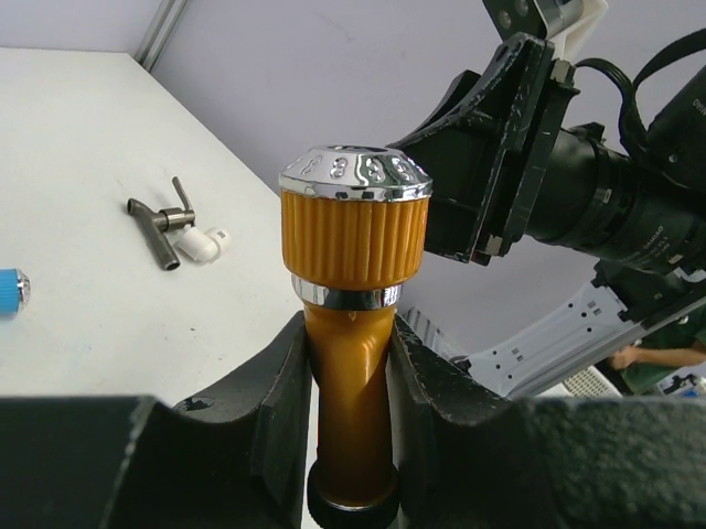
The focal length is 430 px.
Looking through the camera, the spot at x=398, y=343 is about 114 mm away.
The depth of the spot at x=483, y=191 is 194 mm.
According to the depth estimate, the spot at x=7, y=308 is 357 mm from the camera.
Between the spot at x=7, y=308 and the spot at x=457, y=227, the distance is 376 mm.
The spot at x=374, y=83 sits 752 mm from the camera.
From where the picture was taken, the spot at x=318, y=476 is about 119 mm away.
